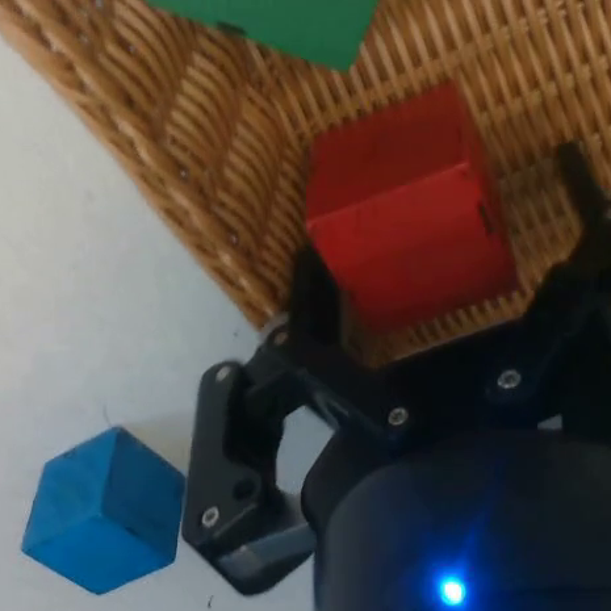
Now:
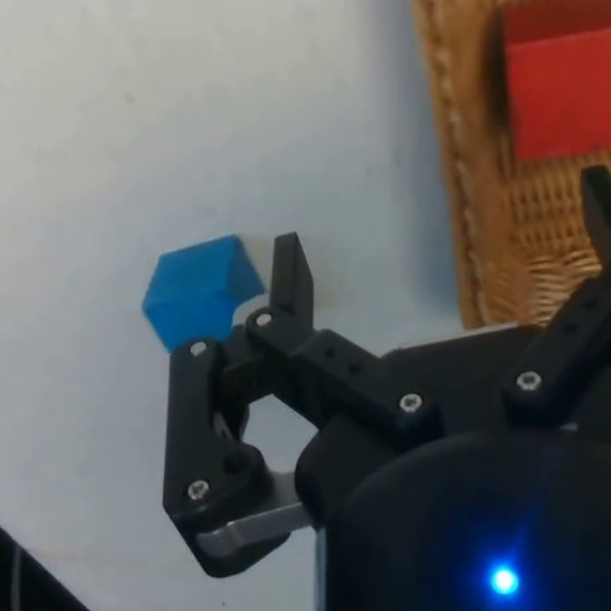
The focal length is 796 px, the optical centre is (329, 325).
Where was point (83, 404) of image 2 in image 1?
[35, 606]
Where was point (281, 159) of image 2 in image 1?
[133, 344]
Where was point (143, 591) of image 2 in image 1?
out of view
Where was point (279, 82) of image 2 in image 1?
[92, 270]
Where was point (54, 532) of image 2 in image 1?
out of view
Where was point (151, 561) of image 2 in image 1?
out of view
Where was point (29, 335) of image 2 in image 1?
out of view
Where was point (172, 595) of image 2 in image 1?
out of view
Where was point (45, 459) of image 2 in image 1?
out of view
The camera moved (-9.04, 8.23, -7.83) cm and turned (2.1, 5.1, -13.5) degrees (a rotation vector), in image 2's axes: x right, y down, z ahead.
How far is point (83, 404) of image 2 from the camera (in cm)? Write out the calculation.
Same point in image 1: (35, 606)
Lens distortion: small
With the camera's turn undone = (35, 606) rotated by (-2.1, -5.1, 13.5) degrees = (-118, 562)
Disparity in x = -118 - 83 = -201 px
Pixels from centre = -118 - 329 = -447 px
Depth = (focal length * move right - pixels from centre * move ahead) / disparity = (796 * (-9.04) - (-447) * (-7.83)) / (-201) = (-7195.84 - 3500.01) / (-201) = -10695.85 / (-201) = 53.2 cm
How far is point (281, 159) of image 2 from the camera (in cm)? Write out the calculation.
Same point in image 1: (133, 344)
Lens distortion: small
With the camera's turn undone = (133, 344) rotated by (-2.1, -5.1, 13.5) degrees = (54, 318)
Disparity in x = 54 - 281 = -227 px
Pixels from centre = 54 - 329 = -275 px
Depth = (focal length * move right - pixels from centre * move ahead) / disparity = (796 * (-9.04) - (-275) * (-7.83)) / (-227) = (-7195.84 - 2153.25) / (-227) = -9349.09 / (-227) = 41.2 cm
